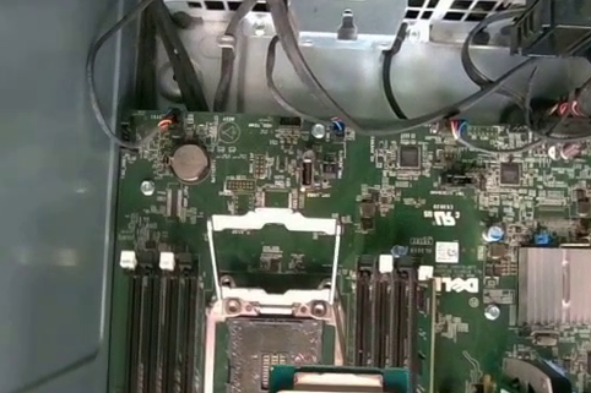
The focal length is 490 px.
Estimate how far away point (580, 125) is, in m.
0.275
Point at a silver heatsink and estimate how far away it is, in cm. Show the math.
Position in the image: (560, 280)
Endpoints: (562, 247), (562, 323)
Apparent size = 323 − 247 = 76 px
Actual size ≈ 4.2 cm
Distance from the camera = focal length × actual size ÷ apparent size = 490 × 4.2 ÷ 76 = 27.1 cm
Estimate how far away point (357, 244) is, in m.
0.273
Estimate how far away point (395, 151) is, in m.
0.277
